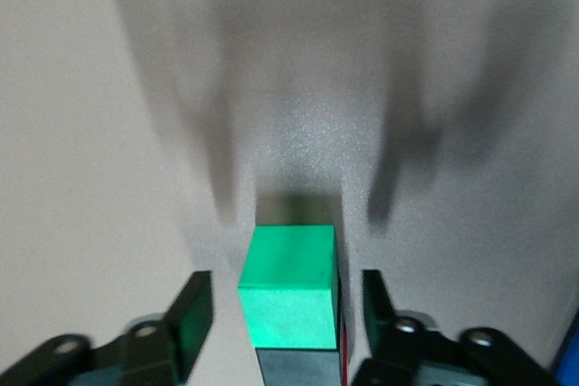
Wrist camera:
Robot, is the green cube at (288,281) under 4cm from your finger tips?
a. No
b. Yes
b
